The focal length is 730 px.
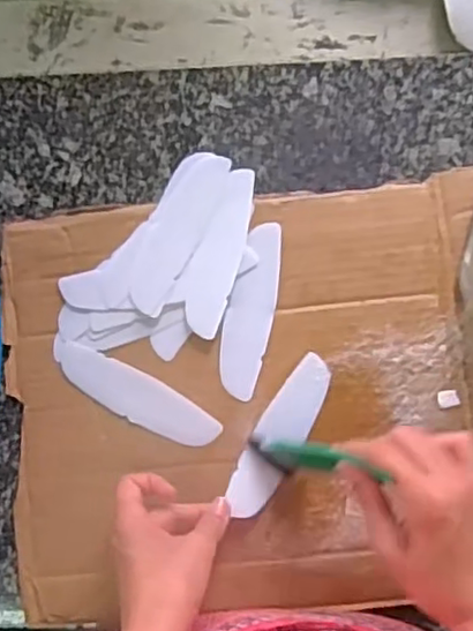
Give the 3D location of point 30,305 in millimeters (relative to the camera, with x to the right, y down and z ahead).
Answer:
(-168, -8, 575)

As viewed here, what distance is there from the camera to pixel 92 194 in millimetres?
594

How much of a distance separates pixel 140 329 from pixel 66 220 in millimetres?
110

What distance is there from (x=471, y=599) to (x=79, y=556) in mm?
281

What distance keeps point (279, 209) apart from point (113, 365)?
0.180 meters

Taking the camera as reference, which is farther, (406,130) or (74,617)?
(406,130)

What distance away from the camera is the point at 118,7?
0.636m

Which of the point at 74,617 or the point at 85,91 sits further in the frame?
the point at 85,91

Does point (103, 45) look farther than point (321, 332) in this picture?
Yes

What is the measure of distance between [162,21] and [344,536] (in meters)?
0.452

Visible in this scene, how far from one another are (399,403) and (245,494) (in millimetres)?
137

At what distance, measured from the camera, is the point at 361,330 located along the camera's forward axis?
57.2 centimetres

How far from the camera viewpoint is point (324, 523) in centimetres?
55.2

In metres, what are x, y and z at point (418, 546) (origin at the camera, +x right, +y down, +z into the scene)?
(0.109, 0.141, 0.449)

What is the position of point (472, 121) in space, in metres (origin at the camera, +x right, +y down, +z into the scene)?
(0.184, -0.152, 0.608)

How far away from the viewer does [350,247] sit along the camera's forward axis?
581 millimetres

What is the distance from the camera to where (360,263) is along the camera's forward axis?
580mm

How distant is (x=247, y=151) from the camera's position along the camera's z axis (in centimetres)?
60.1

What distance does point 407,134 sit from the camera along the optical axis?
60.7cm

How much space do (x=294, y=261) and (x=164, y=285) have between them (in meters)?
0.103

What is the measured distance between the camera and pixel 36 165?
59.7cm
